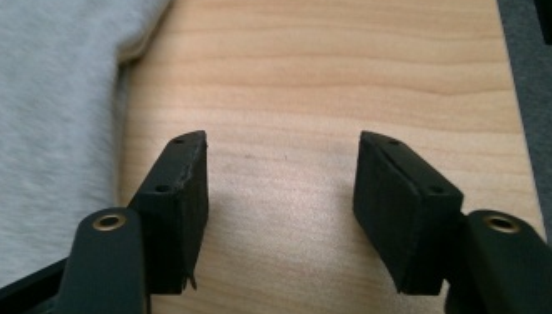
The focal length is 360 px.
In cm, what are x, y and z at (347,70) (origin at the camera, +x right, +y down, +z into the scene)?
(2.7, -3.3, 14.0)

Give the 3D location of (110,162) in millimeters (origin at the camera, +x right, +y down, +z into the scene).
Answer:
(-54, 2, 116)

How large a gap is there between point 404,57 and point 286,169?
0.222 ft

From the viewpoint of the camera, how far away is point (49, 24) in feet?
0.494

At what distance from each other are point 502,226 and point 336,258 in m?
0.048

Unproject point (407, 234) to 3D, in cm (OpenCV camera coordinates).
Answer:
(2.5, 1.5, 7.1)

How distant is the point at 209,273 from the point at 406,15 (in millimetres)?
130

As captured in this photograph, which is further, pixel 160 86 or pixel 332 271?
pixel 160 86

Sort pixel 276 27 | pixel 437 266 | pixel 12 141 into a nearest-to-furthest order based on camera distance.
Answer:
pixel 437 266, pixel 12 141, pixel 276 27

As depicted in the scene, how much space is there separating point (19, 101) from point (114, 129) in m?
0.043

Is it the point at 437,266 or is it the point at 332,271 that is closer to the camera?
the point at 437,266

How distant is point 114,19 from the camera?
0.147 m

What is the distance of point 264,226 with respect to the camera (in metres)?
0.111

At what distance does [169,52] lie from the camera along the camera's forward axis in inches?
5.71

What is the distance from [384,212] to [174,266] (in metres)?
0.046

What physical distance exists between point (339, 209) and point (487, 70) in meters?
0.082

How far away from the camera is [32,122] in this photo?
0.413 feet

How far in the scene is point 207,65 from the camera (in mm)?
142

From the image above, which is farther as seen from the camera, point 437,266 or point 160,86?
point 160,86

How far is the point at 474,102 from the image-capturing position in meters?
0.134

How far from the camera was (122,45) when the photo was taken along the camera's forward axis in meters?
0.137

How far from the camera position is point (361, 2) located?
16.0 centimetres

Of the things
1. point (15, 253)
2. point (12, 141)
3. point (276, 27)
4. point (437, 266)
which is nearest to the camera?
point (437, 266)
